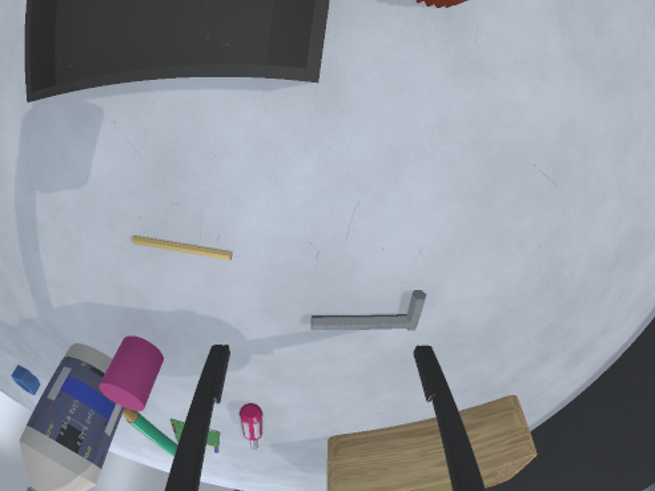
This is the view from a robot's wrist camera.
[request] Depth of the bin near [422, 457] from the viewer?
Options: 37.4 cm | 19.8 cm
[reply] 19.8 cm
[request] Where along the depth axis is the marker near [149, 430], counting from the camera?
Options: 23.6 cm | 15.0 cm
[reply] 23.6 cm
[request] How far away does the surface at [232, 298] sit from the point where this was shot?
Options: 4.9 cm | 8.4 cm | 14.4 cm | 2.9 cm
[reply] 14.4 cm
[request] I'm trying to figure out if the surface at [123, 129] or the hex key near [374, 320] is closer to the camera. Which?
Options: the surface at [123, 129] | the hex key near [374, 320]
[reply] the surface at [123, 129]
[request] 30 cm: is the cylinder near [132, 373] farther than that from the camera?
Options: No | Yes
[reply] No
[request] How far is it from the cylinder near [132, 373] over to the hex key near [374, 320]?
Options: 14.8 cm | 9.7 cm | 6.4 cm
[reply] 14.8 cm
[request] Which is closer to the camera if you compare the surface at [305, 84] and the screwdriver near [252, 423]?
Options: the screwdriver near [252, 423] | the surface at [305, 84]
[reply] the surface at [305, 84]
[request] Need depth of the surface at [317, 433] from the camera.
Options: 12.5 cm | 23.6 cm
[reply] 23.6 cm
